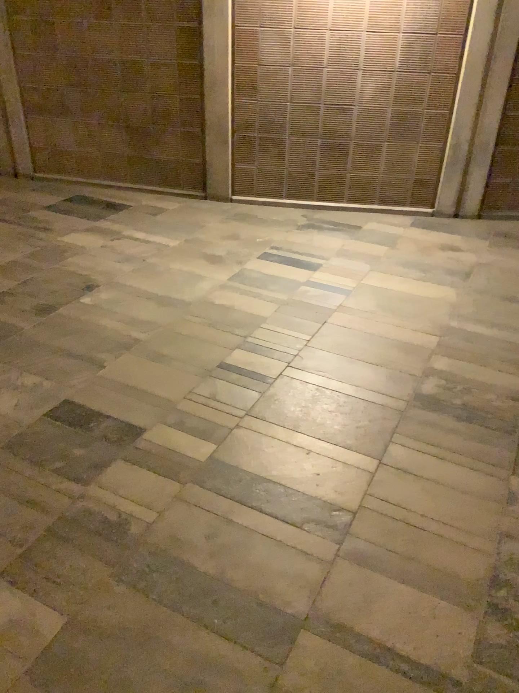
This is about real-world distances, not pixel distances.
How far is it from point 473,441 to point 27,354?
6.92 ft

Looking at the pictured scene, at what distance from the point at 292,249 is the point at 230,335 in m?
1.28

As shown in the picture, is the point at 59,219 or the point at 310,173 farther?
the point at 310,173

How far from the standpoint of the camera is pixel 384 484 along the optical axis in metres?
2.15

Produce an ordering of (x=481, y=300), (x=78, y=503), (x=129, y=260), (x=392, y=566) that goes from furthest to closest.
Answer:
(x=129, y=260) > (x=481, y=300) > (x=78, y=503) > (x=392, y=566)

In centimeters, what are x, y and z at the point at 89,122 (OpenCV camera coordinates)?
(-144, -185, 489)

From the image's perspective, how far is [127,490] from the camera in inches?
82.4

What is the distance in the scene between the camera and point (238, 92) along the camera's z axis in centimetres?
450

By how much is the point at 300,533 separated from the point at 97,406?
108 centimetres

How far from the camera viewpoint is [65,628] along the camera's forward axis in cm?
163

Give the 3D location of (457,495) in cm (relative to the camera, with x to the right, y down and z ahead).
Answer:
(73, 57, 211)

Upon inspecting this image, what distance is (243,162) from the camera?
15.7 ft

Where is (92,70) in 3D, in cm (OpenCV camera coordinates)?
(-136, -219, 469)

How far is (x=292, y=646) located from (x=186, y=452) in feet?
2.87

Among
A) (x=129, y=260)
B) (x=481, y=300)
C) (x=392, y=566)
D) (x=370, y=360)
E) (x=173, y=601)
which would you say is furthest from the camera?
(x=129, y=260)

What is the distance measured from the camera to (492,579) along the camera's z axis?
1797 millimetres

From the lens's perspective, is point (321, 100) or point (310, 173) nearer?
point (321, 100)

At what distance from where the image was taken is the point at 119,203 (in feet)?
15.8

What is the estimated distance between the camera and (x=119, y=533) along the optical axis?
1919 millimetres

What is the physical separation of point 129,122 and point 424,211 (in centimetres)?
256

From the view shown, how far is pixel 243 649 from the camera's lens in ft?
5.24

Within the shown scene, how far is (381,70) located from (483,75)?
2.43ft

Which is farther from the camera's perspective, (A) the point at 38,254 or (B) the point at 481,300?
(A) the point at 38,254
